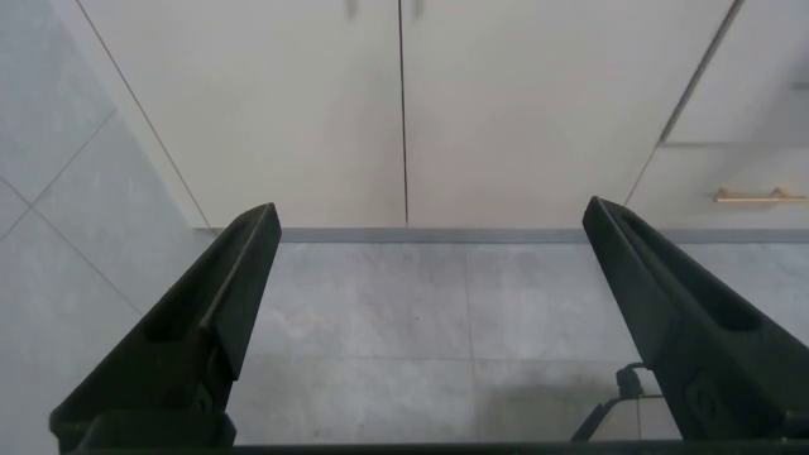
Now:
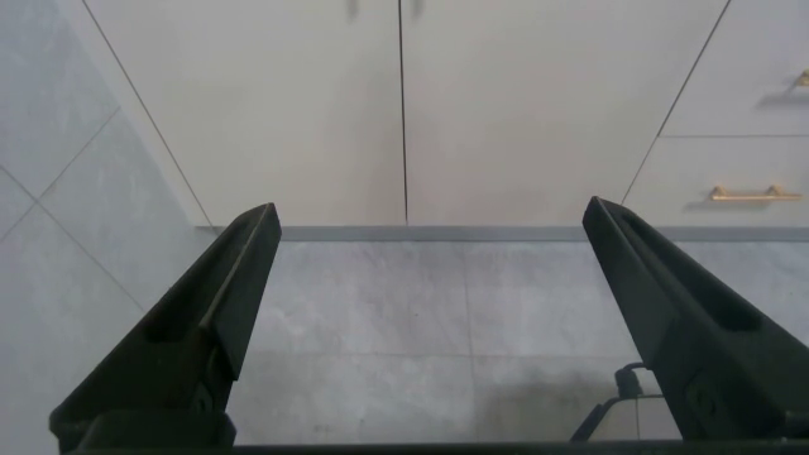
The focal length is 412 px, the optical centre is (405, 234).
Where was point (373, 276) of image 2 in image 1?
[373, 277]
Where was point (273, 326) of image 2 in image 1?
[272, 329]
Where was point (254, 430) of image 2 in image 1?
[253, 434]
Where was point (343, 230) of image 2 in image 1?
[342, 231]
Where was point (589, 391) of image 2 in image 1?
[590, 392]
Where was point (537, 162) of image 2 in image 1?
[539, 164]
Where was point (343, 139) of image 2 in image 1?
[342, 141]
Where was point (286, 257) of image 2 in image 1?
[285, 258]
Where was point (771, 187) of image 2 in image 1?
[776, 189]
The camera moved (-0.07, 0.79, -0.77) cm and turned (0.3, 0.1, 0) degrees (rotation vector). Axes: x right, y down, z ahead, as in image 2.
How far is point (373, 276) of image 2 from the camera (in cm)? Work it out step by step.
Same point in image 1: (373, 277)
Lens distortion: small
Corrected for the turn = (373, 277) rotated by (-0.3, -0.1, 0) degrees = (372, 279)
Disparity in y = 279 - 276 = 3 px, too small to triangulate
Depth by eye ≈ 96.3 cm
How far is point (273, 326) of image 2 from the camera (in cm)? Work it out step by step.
Same point in image 1: (272, 329)
Lens distortion: small
Corrected for the turn = (272, 329) rotated by (-0.3, -0.1, 0) degrees = (271, 331)
Disparity in y = 331 - 326 = 5 px, too small to triangulate
Depth by eye ≈ 87.9 cm
